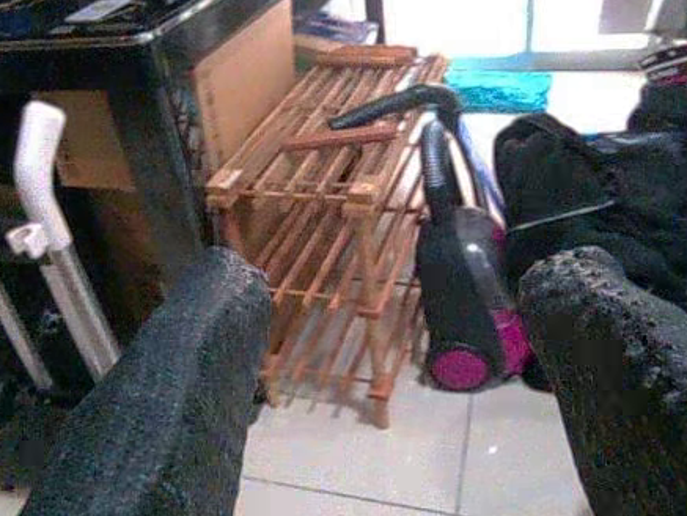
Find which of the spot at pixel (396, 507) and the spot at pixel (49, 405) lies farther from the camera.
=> spot at pixel (49, 405)
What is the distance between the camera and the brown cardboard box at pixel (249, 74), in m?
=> 1.015
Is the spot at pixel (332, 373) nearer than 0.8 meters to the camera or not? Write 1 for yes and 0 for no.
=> 0
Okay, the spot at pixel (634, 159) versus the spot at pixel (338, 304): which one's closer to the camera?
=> spot at pixel (338, 304)
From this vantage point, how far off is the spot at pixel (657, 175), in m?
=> 1.081
